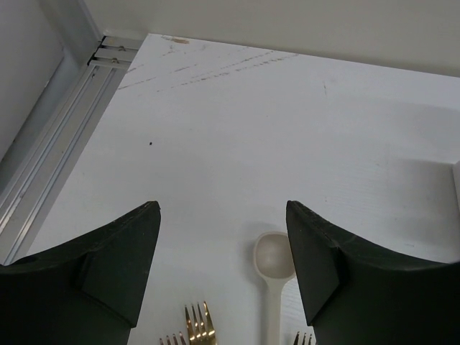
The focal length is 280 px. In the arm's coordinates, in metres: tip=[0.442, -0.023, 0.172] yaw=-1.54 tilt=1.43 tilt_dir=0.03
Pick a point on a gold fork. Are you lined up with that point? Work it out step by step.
Gold fork: pixel (202, 334)
Going straight down, the gripper lands at: (226, 271)
Offset right in the picture ≈ -0.022 m
Offset up in the picture ≈ -0.055 m
Picture right, in the arm's axes = (cos(yaw), sin(yaw)) = (cos(-1.54), sin(-1.54)) = (0.031, -1.000)
Picture up, in the arm's axes = (-sin(yaw), cos(yaw)) = (1.000, 0.031)
Move = offset right · picture right + offset up · picture up = -0.022 · (0.031, -1.000) + (-0.055) · (1.000, 0.031) = (-0.056, 0.020) m
Goal = tip + move = (0.442, -0.023) + (-0.056, 0.020) = (0.386, -0.003) m
Distance to move = √((-0.056)² + 0.020²) = 0.059 m
Lined up (within 0.02 m)? 0.059 ≥ 0.02, so no
